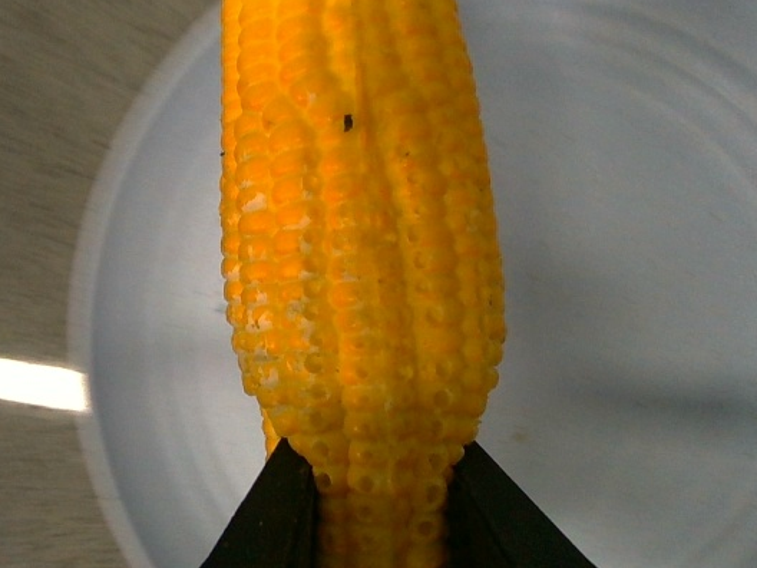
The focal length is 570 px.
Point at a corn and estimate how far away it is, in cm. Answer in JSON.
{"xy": [364, 286], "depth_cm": 8.0}
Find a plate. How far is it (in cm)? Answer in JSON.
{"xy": [620, 59], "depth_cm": 14.0}
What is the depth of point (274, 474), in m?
0.081
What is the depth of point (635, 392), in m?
0.141
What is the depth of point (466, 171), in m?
0.087
